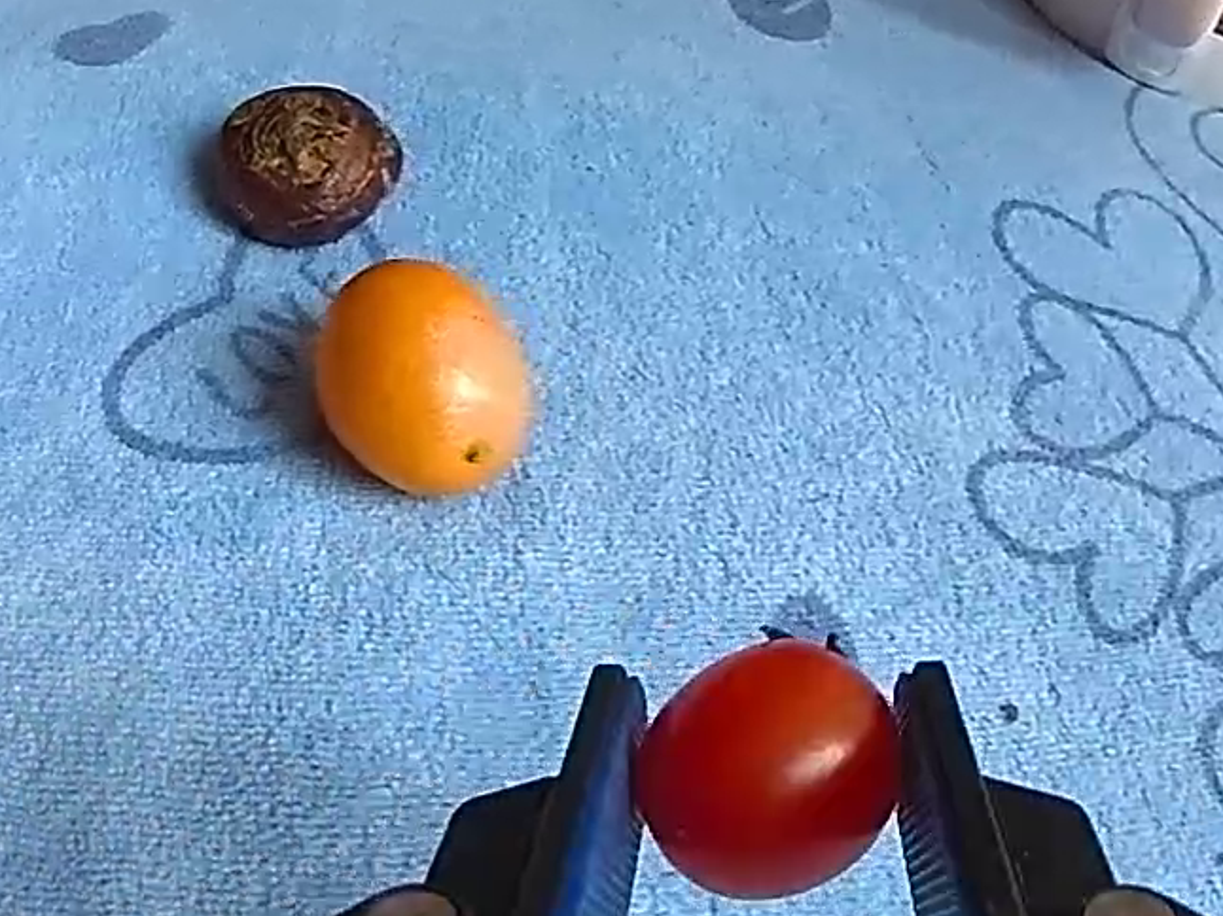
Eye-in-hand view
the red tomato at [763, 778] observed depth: 106 millimetres.
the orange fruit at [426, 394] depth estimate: 185 millimetres.
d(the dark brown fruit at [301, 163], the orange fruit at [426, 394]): 78 millimetres.
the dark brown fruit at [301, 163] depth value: 229 millimetres.
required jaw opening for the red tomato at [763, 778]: 27 millimetres.
